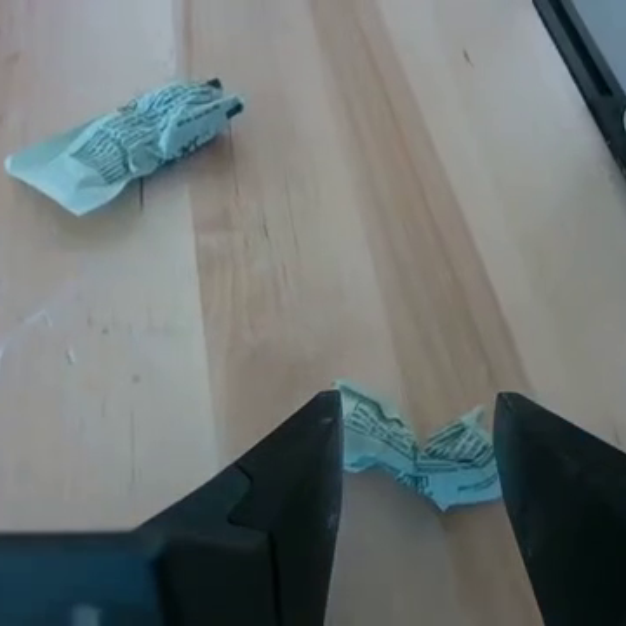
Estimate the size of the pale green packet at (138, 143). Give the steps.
Real span ≈ 5.3 cm
Endpoints: (38, 189), (237, 98)
Span in the image = √((237 − 38)² + (189 − 98)²) = 219 px
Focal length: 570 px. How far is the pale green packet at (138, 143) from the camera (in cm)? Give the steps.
Depth = focal length × real span ÷ span in the image = 570 × 5.3 ÷ 219 = 13.8 cm
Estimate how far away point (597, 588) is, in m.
0.07
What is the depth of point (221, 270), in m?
0.14
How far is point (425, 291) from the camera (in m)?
0.15
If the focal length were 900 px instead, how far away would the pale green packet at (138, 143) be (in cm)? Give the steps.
Depth = focal length × real span ÷ span in the image = 900 × 5.3 ÷ 219 = 21.8 cm
